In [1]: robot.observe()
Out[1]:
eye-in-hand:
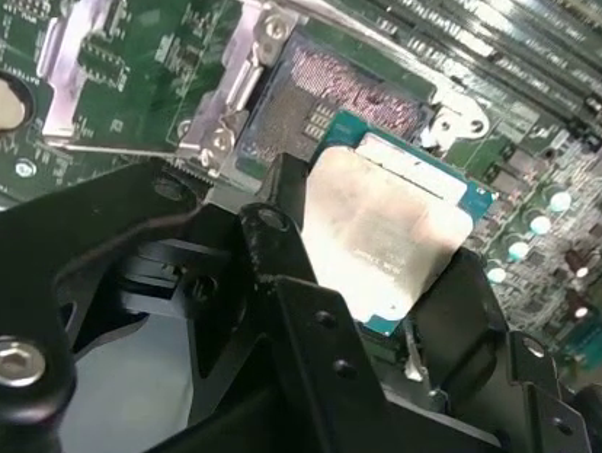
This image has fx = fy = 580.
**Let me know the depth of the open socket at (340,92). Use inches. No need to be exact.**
8 inches

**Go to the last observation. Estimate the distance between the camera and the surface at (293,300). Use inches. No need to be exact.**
4 inches

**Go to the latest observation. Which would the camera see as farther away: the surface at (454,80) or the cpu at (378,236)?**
The surface at (454,80)

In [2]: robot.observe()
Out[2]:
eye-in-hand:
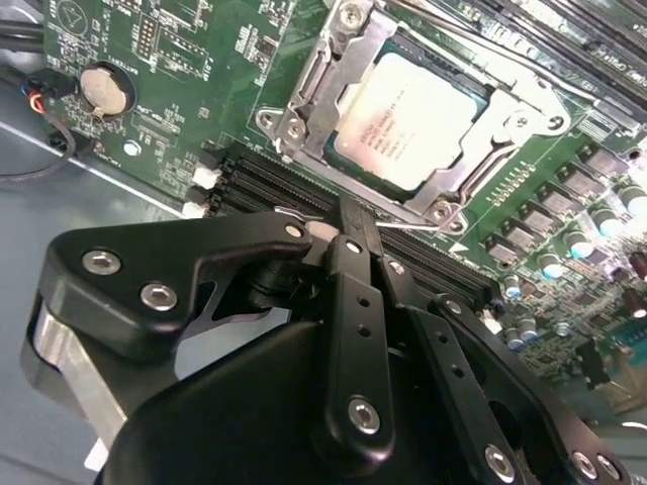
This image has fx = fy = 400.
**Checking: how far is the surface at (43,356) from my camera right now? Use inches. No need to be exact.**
3 inches

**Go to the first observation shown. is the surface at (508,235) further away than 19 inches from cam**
Nope

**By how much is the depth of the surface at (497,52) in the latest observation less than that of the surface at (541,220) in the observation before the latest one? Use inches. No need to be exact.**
4 inches

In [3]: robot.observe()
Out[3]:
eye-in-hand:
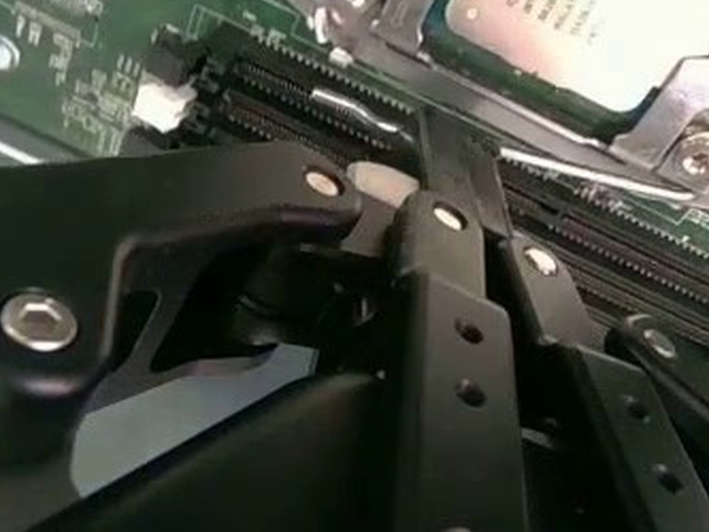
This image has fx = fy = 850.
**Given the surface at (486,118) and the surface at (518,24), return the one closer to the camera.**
The surface at (518,24)

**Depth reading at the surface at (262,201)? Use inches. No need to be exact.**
4 inches

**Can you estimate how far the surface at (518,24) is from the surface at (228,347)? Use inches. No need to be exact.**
3 inches

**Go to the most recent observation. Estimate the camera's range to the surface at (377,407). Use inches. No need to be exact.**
3 inches

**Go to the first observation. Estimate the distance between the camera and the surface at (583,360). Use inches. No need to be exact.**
10 inches

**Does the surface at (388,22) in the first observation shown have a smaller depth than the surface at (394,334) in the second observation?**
Nope

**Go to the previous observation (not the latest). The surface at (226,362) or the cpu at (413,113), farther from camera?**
The cpu at (413,113)

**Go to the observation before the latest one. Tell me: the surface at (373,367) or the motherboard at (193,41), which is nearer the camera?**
The surface at (373,367)

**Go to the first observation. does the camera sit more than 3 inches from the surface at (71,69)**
Yep

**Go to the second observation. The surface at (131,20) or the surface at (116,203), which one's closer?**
The surface at (131,20)

